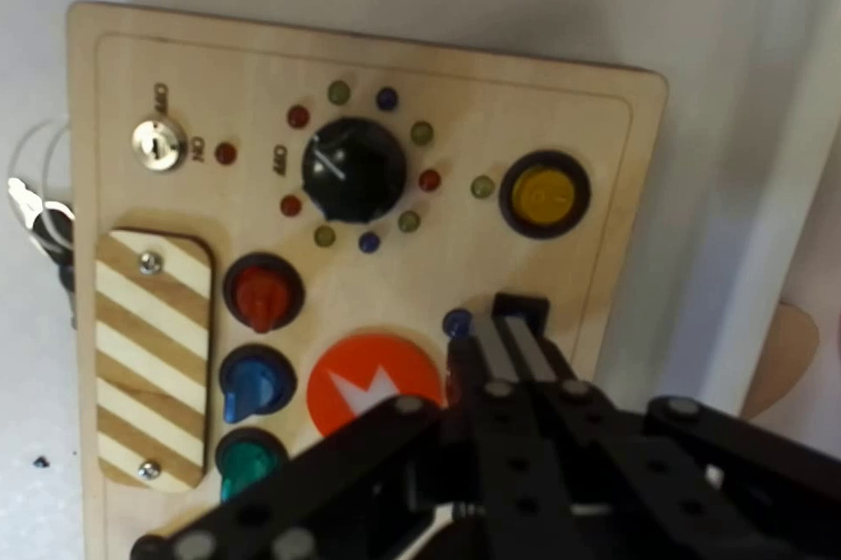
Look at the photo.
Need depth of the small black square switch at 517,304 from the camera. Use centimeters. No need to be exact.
Its depth is about 17 cm.
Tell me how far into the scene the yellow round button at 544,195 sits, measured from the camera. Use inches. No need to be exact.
Somewhere near 6 in.
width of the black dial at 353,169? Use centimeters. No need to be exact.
Close to 3 cm.
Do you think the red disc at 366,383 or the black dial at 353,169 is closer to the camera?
The black dial is closest.
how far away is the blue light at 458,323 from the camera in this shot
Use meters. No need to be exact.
0.17 m, roughly.
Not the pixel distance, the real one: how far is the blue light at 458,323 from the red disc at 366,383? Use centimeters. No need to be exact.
Around 3 cm.
